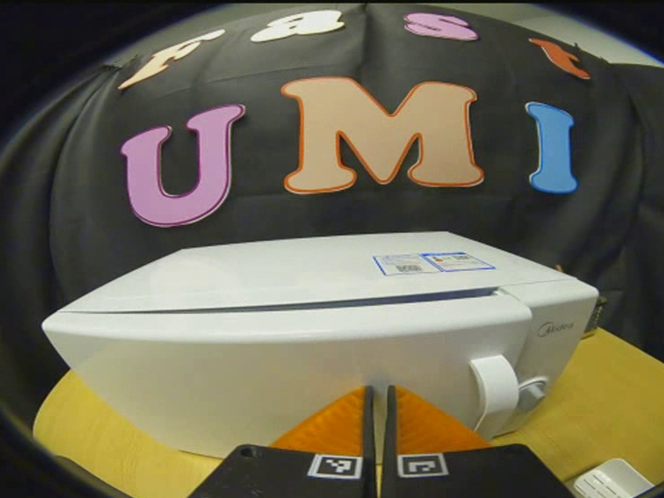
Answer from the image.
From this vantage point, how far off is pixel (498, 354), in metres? ~0.129 m
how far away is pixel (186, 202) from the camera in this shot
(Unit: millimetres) ~501 mm
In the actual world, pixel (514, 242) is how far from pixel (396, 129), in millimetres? ~353 mm
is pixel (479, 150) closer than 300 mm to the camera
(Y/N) N
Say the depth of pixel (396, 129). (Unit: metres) ~0.458 m
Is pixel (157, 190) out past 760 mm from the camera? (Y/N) N
